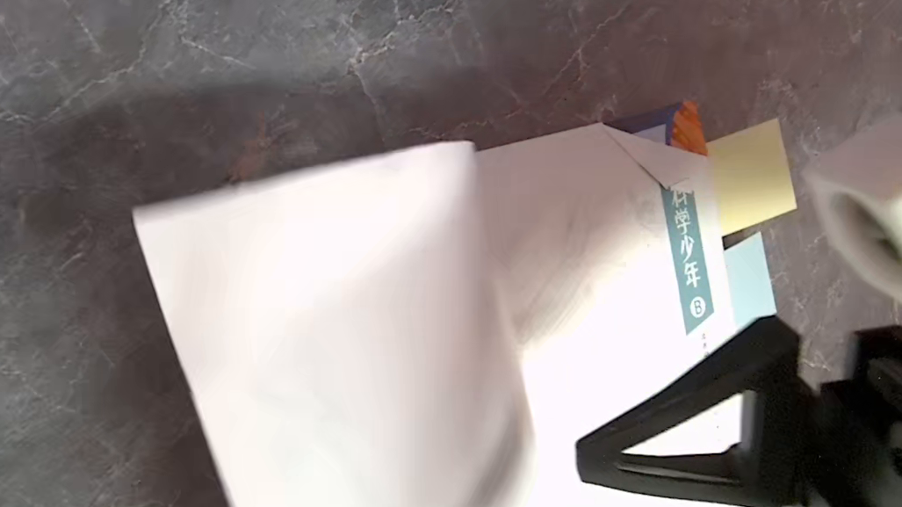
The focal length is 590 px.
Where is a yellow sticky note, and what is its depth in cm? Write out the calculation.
Location: (747, 158)
Edge pixels: (740, 132), (760, 222)
Size in the image = √((760 − 740)² + (222 − 132)²) = 92 px
Actual size ≈ 5.2 cm
Depth = focal length × actual size / size in the image = 590 × 5.2 / 92 = 33.3 cm
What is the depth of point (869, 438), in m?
0.179
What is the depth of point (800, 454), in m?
0.208
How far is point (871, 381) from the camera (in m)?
0.187
